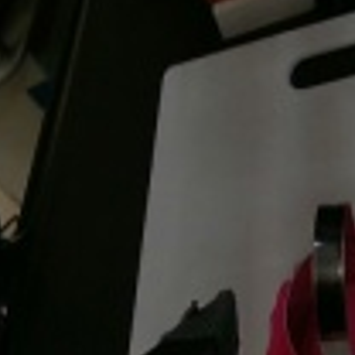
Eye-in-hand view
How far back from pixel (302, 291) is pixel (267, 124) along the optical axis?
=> 7.6cm
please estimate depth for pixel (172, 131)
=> 36.5cm
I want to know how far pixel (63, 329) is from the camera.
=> 32.9cm
